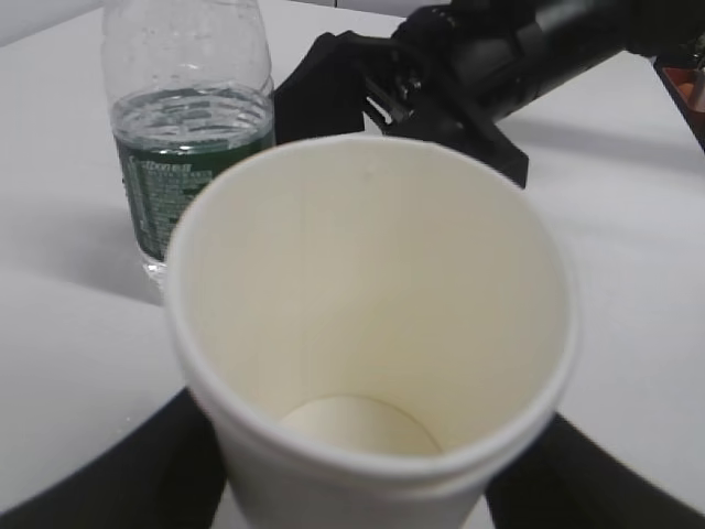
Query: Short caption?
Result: Objects on a white tabletop
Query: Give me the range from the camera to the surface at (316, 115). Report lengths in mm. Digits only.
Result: 259
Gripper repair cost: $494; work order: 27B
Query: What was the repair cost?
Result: The gripper repair cost was $494.
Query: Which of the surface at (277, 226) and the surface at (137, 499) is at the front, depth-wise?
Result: surface at (137, 499)
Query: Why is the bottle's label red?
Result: The bottle's label is green, not red.
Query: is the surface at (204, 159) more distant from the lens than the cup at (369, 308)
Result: Yes
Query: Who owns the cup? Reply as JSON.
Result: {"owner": null, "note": "can't tell from the photo"}
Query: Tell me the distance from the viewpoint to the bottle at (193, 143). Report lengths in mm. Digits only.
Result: 190
